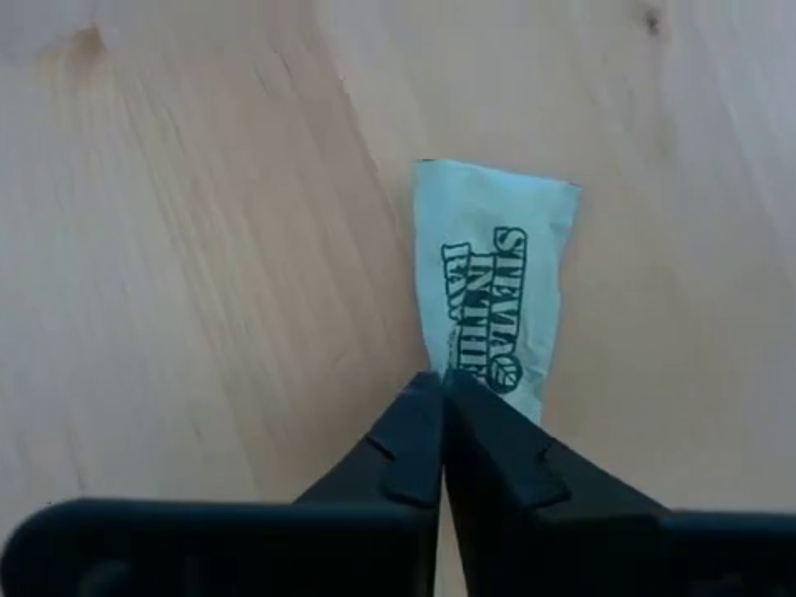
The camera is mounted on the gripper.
Measured side to side, is the pale green packet larger than 2 inches? Answer yes or no. No
how long the pale green packet in real life About 1.5 inches
